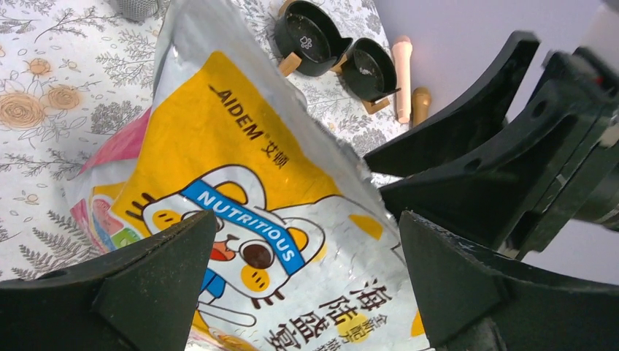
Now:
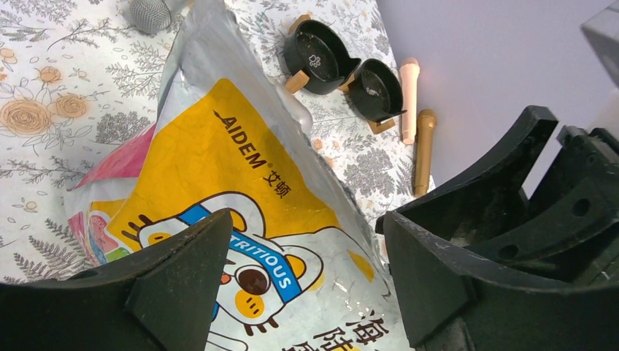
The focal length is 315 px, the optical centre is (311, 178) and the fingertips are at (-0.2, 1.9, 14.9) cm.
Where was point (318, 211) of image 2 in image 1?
[317, 180]
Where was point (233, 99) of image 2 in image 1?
[228, 71]
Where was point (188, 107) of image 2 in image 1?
[183, 82]
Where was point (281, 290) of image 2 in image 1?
[285, 263]
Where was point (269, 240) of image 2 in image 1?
[271, 213]
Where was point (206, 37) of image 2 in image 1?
[196, 9]
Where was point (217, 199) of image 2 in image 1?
[217, 172]
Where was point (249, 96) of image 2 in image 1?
[243, 68]
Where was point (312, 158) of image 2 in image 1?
[308, 124]
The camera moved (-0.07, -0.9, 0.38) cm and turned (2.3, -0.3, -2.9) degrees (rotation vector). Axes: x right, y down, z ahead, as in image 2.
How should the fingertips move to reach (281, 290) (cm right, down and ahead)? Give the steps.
Match in image 1: (285, 263)
Lens distortion: small
Without the rotation = (285, 263) rotated by (-2.3, 0.3, 2.9) degrees = (282, 275)
Disparity in y = 275 - 290 = -15 px
Pixels from centre = 275 - 178 = 97 px
Depth = (focal length * move down - pixels from centre * move ahead) / disparity = (315 * (-0.9) - 97 * 0.38) / (-15) = (-283.5 - 36.86) / (-15) = -320.36 / (-15) = 21.4 cm
Right of the camera = (x - centre x) * depth / focal length = (281 - 311) * 21.4 / 315 = -2.0 cm
Down from the camera = (y - centre y) * depth / focal length = (290 - 178) * 21.4 / 315 = 7.6 cm
From the fingertips = (right, down, depth) - fingertips = (-2.0, 7.6, 21.4) - (-0.2, 1.9, 14.9) = (-1.8, 5.7, 6.5) cm
Between the fingers? no
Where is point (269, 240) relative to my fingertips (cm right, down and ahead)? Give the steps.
Match in image 1: (271, 213)
Lens distortion: small
Without the rotation = (271, 213) rotated by (-2.3, 0.3, 2.9) degrees = (270, 224)
Disparity in y = 224 - 240 = -16 px
Pixels from centre = 224 - 178 = 46 px
Depth = (focal length * move down - pixels from centre * move ahead) / disparity = (315 * (-0.9) - 46 * 0.38) / (-16) = (-283.5 - 17.48) / (-16) = -300.98 / (-16) = 18.8 cm
Right of the camera = (x - centre x) * depth / focal length = (269 - 311) * 18.8 / 315 = -2.5 cm
Down from the camera = (y - centre y) * depth / focal length = (240 - 178) * 18.8 / 315 = 3.7 cm
From the fingertips = (right, down, depth) - fingertips = (-2.5, 3.7, 18.8) - (-0.2, 1.9, 14.9) = (-2.3, 1.8, 3.9) cm
Between the fingers? no
